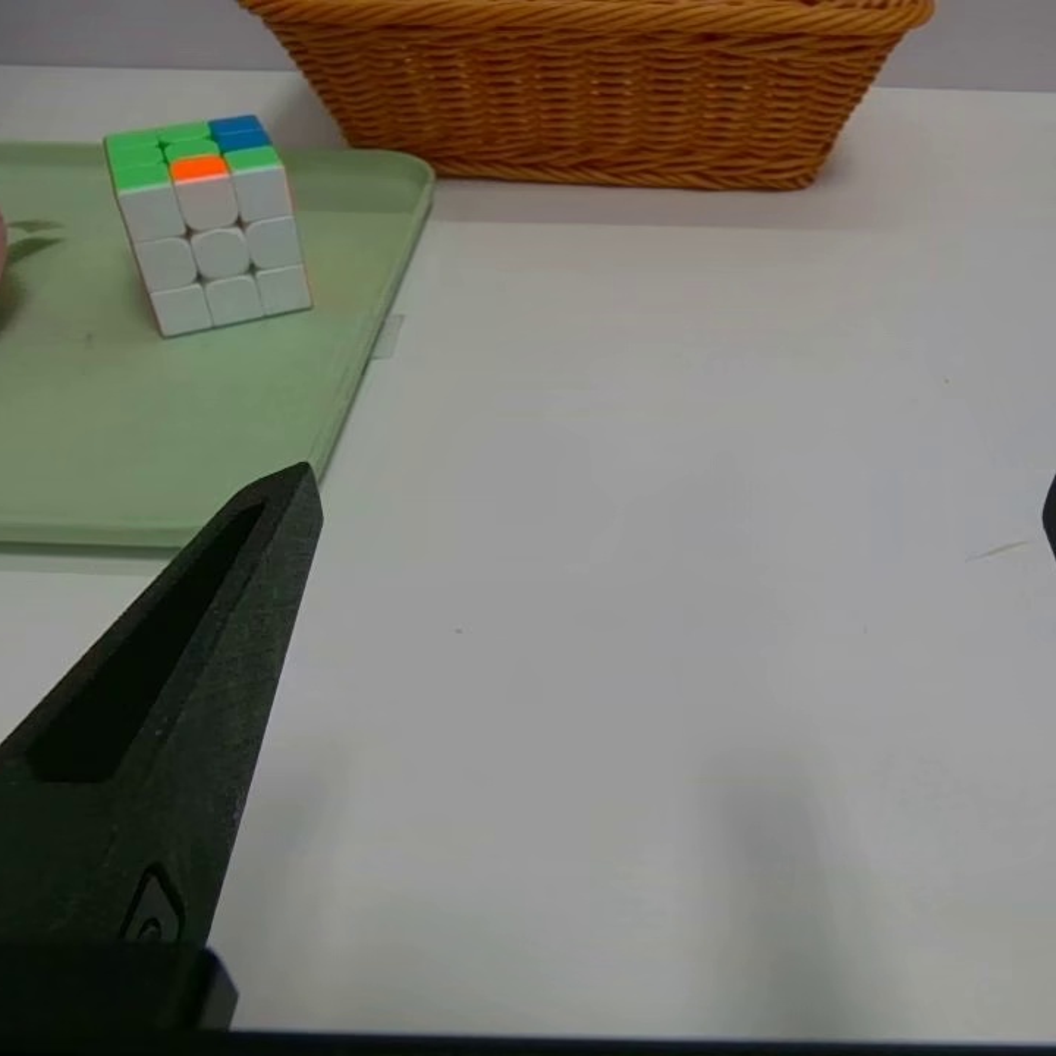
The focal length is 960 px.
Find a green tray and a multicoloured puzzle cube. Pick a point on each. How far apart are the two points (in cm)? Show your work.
Green tray: pixel (84, 430), depth: about 29.9 cm
Multicoloured puzzle cube: pixel (201, 181), depth: about 31.0 cm
Gap across the image: about 8.9 cm
Depth gap = 31.0 - 29.9 = 1.1 cm
Distance = sqrt(gap across the image^2 + depth gap^2) = sqrt(8.9^2 + 1.1^2) = 9.0 cm
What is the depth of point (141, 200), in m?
0.306
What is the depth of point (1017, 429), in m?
0.309
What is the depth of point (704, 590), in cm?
25.4
